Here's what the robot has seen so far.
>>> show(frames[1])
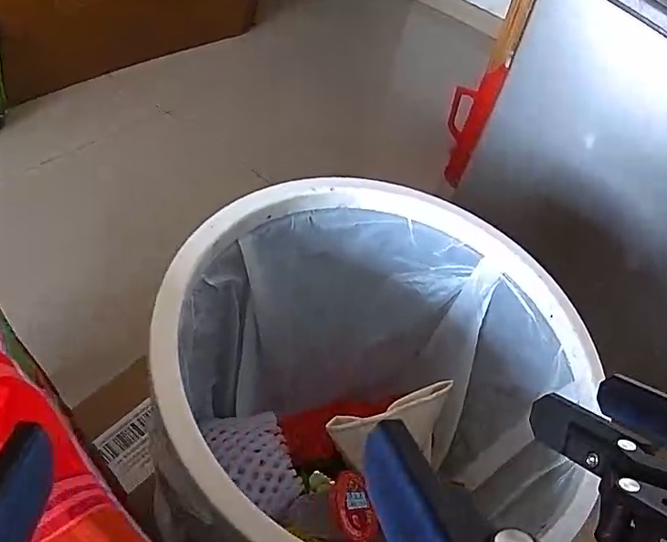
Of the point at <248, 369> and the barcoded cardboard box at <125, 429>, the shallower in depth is the point at <248, 369>.
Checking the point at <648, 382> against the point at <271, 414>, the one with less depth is the point at <271, 414>.
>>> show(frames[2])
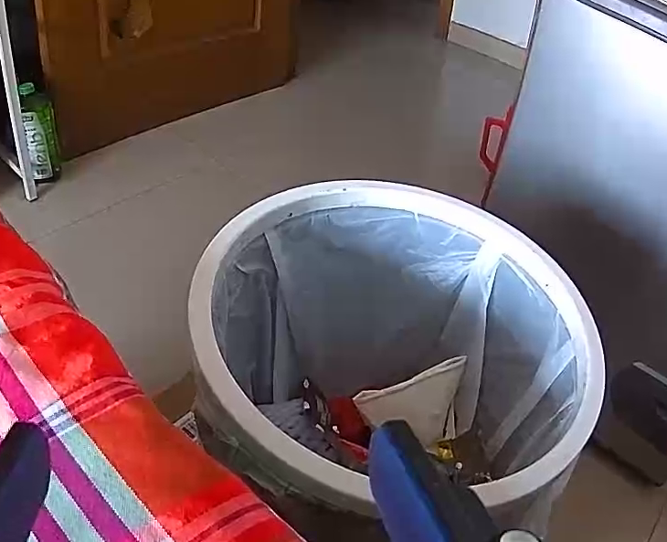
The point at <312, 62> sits 1924 millimeters from the camera.
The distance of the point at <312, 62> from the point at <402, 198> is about 1677 millimeters.
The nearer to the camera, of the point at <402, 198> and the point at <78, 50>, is the point at <402, 198>.
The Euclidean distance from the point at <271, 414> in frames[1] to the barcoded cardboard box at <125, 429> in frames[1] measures 181 millimeters.
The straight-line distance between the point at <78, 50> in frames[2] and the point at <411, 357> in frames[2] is 1057 millimeters.
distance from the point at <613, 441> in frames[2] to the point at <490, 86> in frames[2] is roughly 1602 millimeters
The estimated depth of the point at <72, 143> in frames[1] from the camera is 1040 millimeters.
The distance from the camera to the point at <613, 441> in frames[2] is 792 millimeters.
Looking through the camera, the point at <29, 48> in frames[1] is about 1015 millimeters away.
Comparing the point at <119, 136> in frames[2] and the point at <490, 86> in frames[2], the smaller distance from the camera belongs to the point at <119, 136> in frames[2].
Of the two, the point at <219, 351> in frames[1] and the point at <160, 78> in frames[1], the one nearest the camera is the point at <219, 351> in frames[1].
